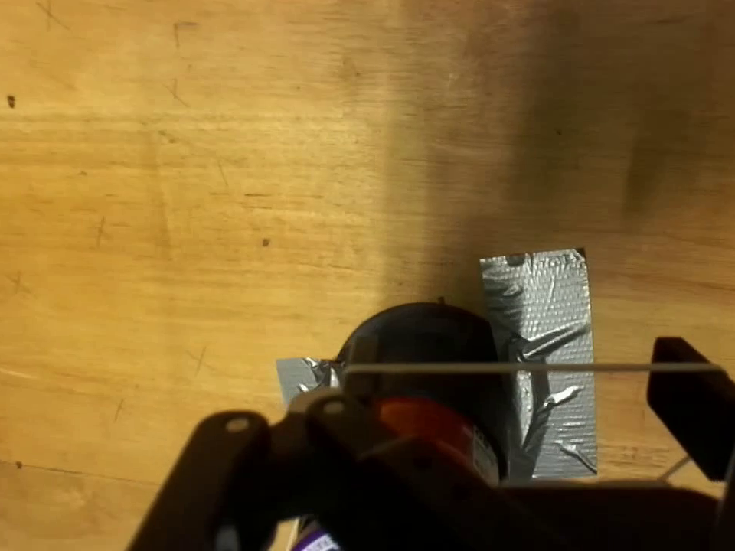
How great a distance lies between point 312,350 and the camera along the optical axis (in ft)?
0.994

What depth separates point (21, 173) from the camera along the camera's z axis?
0.308 meters

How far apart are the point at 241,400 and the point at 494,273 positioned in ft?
0.527

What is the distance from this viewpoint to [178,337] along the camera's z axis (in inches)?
12.61

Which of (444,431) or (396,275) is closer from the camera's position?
(444,431)

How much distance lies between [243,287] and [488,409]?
0.463 ft

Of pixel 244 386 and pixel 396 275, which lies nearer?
pixel 396 275

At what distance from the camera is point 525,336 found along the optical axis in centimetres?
27.3

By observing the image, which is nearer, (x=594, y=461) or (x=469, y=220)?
(x=469, y=220)

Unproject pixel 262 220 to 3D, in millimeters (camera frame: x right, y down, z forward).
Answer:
(-51, -28, 285)

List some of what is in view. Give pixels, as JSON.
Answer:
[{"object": "rubber band", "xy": [573, 369]}]

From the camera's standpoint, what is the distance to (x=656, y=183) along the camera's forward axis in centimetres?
23.6

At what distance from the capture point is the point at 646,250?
0.807 ft

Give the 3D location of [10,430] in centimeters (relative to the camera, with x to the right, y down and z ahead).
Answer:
(-22.4, 9.8, 37.5)

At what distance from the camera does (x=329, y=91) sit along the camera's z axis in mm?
256

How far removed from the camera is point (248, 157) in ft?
0.904

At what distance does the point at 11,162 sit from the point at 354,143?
0.600 feet

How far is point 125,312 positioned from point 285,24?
17.8 centimetres
